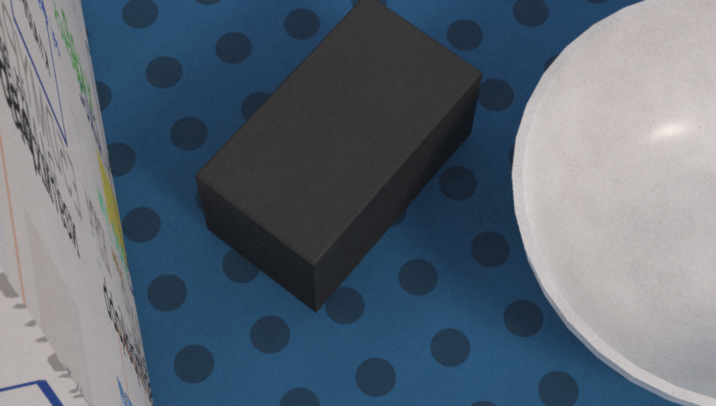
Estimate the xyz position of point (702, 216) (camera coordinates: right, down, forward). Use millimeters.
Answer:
(109, 4, 430)

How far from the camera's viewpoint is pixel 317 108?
402 mm

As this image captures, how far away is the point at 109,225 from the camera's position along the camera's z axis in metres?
0.385

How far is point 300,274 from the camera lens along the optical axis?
398 mm

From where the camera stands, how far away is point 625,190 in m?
0.433

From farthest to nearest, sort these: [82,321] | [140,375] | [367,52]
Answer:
[367,52] > [140,375] > [82,321]

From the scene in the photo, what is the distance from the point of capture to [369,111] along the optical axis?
0.402m

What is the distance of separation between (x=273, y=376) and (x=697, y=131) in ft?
0.515

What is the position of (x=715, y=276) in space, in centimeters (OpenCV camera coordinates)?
(11.1, 2.3, 42.2)

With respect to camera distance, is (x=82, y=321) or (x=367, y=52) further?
(x=367, y=52)

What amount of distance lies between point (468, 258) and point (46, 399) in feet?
0.679

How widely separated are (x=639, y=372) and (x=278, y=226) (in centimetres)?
10.8

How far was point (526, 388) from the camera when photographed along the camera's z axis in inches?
16.19

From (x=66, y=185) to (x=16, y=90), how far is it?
0.052 metres

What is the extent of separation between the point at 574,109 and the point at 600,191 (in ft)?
0.097

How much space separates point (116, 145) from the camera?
17.44 inches

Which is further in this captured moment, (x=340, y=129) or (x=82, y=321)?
(x=340, y=129)

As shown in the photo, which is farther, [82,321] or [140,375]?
[140,375]

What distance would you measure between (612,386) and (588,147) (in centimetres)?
7.4

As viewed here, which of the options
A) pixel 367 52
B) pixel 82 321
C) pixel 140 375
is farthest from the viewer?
pixel 367 52

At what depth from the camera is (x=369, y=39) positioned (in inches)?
16.21

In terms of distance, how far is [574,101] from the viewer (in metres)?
0.417

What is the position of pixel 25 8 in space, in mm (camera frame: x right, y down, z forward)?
(-70, -41, 287)
